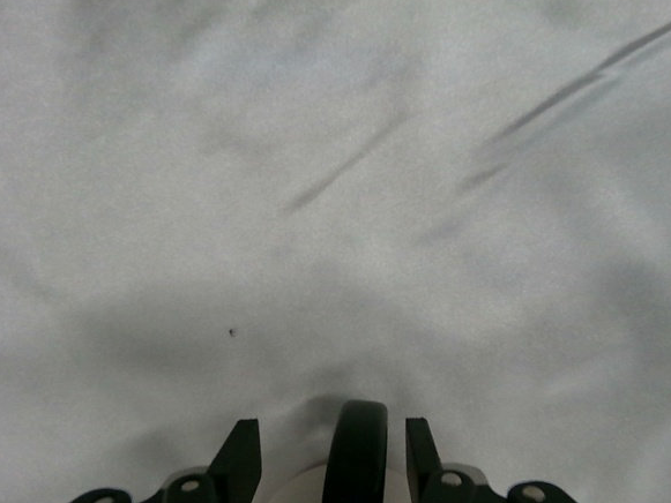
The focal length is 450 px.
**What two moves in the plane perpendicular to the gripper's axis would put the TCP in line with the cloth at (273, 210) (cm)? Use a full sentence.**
You point straight at the cloth after moving 2.5 cm left and 8.3 cm up.

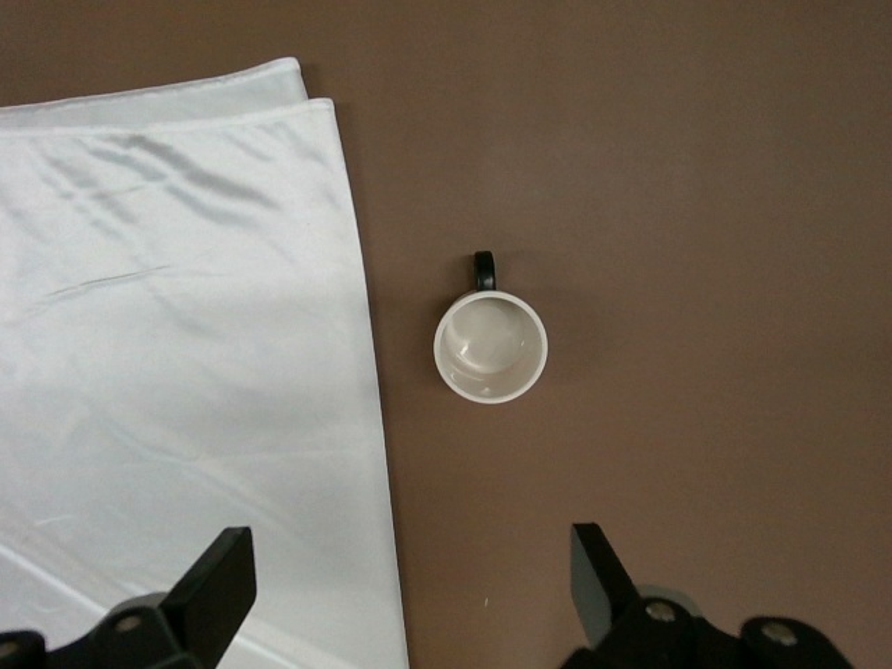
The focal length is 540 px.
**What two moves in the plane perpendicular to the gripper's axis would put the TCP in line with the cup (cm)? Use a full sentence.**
You point straight at the cup after moving 5.5 cm right and 1.2 cm up.

